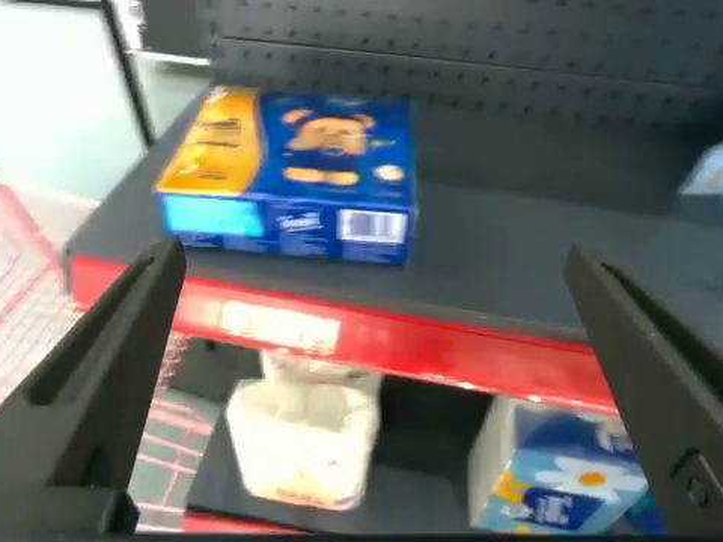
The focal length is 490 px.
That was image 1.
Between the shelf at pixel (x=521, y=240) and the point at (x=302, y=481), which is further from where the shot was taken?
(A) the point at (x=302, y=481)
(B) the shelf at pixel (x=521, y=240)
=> A
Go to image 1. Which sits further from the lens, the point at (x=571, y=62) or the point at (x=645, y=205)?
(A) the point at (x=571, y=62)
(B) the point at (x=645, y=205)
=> A
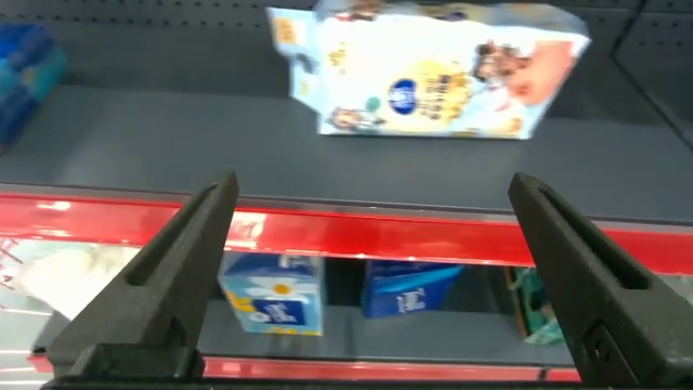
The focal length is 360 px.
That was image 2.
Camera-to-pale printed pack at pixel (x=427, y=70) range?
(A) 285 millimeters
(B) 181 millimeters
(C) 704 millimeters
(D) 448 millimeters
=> A
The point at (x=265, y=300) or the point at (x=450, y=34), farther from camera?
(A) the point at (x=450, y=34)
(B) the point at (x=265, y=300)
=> B
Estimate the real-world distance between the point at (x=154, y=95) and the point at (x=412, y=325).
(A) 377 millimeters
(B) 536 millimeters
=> B
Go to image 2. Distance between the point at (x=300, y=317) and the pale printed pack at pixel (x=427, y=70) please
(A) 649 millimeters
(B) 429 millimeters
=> B
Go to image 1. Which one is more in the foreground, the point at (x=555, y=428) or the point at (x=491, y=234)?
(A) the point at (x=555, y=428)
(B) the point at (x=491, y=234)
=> B
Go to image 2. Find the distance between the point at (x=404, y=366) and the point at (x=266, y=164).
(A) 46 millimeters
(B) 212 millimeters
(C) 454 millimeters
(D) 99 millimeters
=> C
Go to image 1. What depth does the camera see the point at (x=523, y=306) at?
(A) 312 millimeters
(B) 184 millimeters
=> A
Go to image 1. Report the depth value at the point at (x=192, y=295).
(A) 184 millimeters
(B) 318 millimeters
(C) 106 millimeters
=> B
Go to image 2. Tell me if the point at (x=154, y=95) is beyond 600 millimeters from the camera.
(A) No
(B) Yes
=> A
